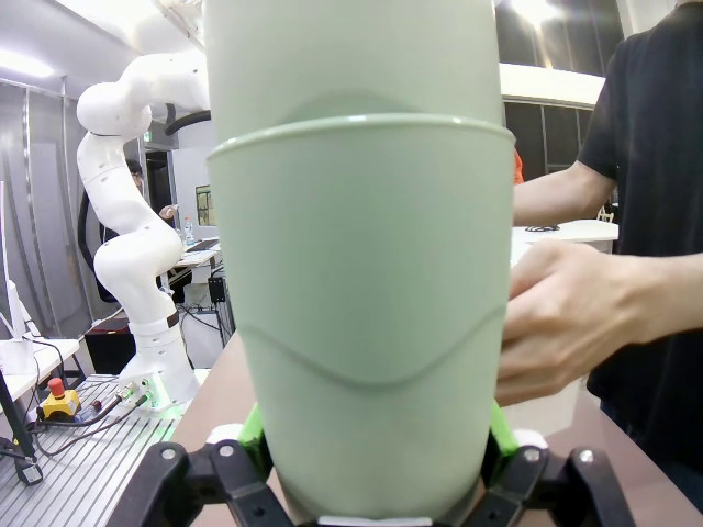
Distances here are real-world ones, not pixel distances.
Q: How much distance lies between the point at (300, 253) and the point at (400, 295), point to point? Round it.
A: I'd say 2 cm.
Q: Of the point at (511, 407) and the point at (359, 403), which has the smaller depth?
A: The point at (359, 403) is closest.
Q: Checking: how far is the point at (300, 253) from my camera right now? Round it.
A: That's 7 cm.
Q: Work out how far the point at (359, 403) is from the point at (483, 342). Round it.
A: It comes to 3 cm.
